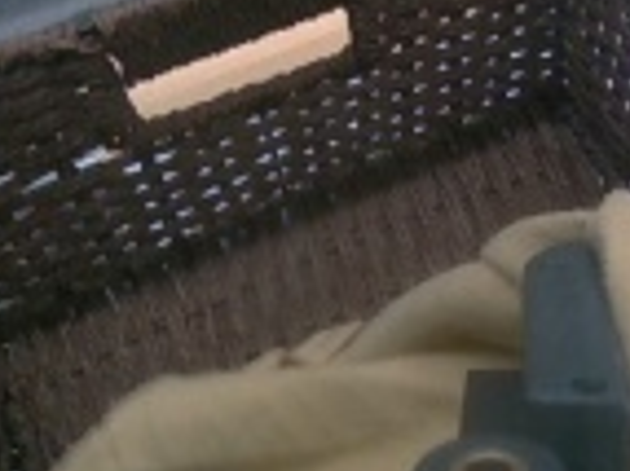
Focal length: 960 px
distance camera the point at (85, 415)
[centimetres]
approx. 37.1 centimetres
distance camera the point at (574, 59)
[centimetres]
approx. 37.5 centimetres
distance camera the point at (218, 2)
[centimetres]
approx. 32.6 centimetres
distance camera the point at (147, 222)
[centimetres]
approx. 39.0 centimetres
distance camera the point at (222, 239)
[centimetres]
approx. 40.8 centimetres
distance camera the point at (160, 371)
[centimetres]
approx. 37.5 centimetres
